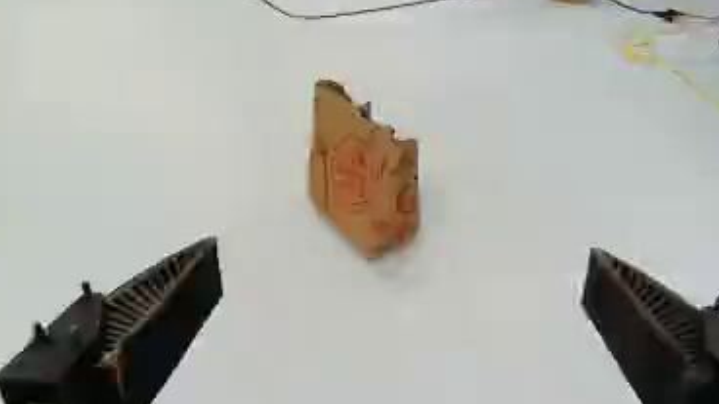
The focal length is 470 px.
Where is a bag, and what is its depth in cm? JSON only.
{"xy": [366, 174], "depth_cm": 114.7}
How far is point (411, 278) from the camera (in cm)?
114.7
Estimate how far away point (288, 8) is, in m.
2.287
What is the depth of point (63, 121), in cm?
157.5
